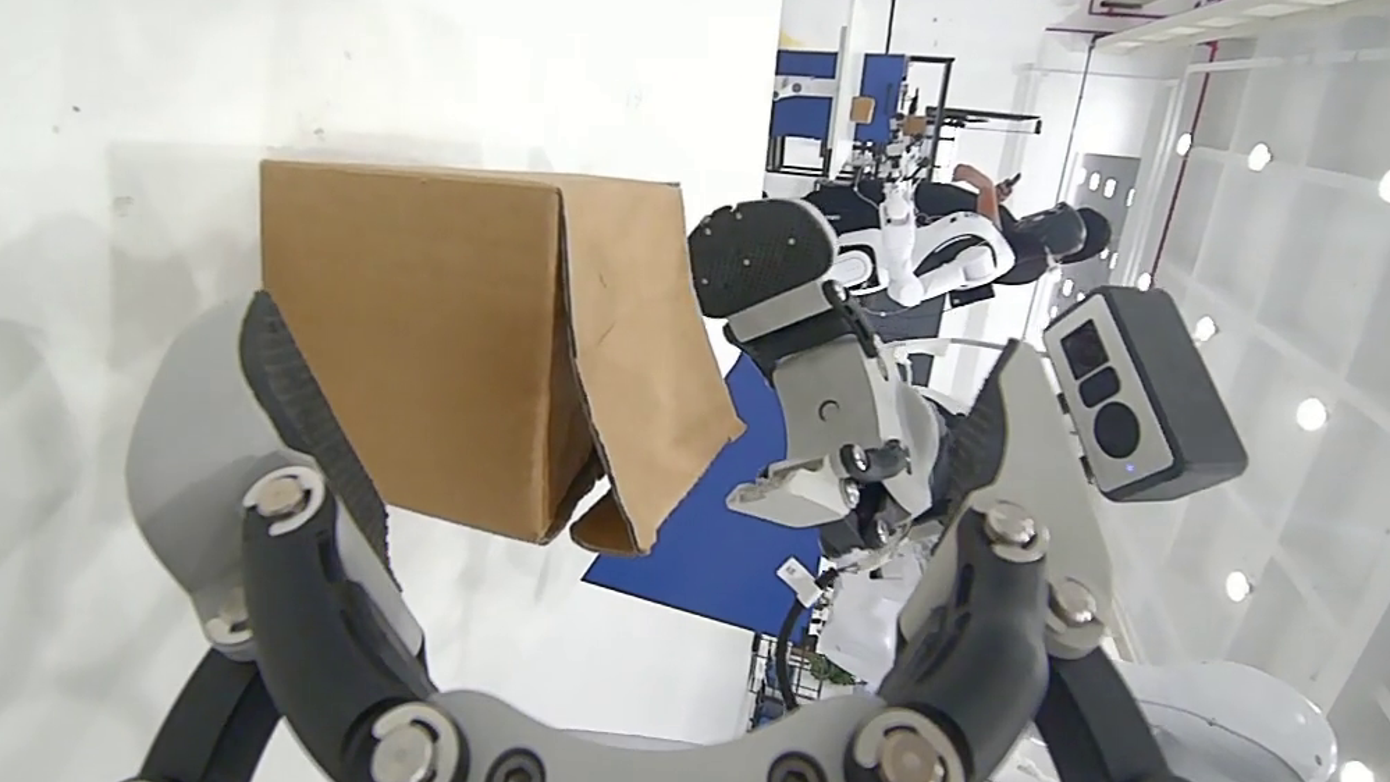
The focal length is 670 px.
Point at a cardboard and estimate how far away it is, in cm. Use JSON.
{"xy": [501, 336], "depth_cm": 14.5}
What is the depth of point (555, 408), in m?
0.149
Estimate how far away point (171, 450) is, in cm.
7.9
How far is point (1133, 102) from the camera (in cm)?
595.6
